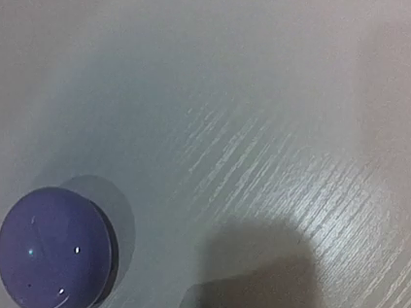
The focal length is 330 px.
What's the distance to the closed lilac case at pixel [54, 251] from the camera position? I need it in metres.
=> Approximately 0.099 metres.
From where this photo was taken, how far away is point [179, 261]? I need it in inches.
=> Approximately 4.2 inches.
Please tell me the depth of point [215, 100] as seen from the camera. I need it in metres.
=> Approximately 0.122 metres.
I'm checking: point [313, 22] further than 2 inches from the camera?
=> Yep.
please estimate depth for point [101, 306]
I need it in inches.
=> Approximately 4.3 inches.
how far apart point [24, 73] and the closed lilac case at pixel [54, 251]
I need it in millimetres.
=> Approximately 109 millimetres.
